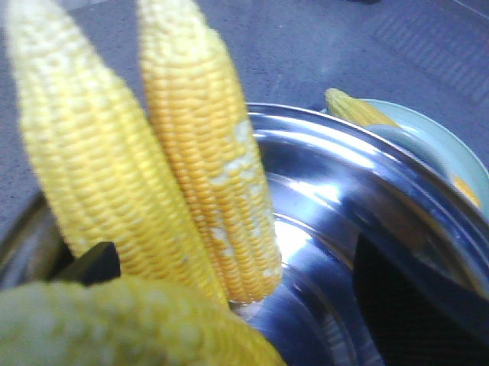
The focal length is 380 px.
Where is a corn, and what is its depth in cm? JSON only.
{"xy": [109, 186], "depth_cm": 13.2}
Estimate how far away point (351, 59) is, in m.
0.555
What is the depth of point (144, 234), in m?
0.141
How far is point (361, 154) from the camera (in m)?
0.229
